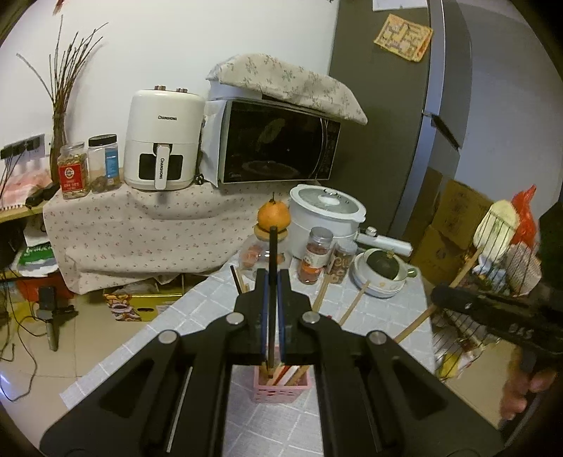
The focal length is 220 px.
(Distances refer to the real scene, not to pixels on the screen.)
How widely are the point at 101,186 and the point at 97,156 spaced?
0.291ft

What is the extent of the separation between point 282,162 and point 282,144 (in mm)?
62

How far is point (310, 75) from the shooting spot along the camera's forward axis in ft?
1.820

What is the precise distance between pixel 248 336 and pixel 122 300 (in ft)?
2.177

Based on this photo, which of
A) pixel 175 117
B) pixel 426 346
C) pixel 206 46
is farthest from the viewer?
pixel 206 46

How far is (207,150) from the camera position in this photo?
0.623 metres

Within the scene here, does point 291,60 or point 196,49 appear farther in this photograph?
point 291,60

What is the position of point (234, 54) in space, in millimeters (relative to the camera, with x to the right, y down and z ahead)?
(-152, -685, 682)

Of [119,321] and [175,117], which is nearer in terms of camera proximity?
[175,117]

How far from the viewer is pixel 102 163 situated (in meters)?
0.453

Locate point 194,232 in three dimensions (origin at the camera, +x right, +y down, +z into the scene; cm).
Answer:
(-25.1, 3.5, 67.0)

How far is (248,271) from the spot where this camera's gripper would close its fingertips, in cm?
44.4

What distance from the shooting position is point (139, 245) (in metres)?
0.565

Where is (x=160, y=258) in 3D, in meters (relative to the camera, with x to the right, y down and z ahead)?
(-0.347, 0.115, 0.608)

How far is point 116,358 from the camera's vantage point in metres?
0.256

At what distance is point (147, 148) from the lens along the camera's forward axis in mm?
491

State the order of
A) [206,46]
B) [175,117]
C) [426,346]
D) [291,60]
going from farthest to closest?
[291,60] > [206,46] > [175,117] > [426,346]

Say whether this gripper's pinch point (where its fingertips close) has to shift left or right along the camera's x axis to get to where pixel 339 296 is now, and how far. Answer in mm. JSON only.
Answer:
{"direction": "right", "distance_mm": 177}

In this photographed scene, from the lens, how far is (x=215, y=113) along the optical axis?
0.569 m

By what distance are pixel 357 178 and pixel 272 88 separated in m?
0.594

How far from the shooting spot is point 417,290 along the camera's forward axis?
1.849 ft

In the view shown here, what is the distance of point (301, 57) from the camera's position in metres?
0.829

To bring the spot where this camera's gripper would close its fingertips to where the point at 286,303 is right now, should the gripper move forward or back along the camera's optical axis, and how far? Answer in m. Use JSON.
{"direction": "back", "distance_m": 0.044}

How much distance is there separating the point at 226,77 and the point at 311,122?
0.356 metres

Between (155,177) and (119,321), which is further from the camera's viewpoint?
(119,321)

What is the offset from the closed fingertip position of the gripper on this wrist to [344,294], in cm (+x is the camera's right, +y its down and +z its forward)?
(19.5, 15.9, 40.5)

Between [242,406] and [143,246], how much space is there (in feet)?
1.713
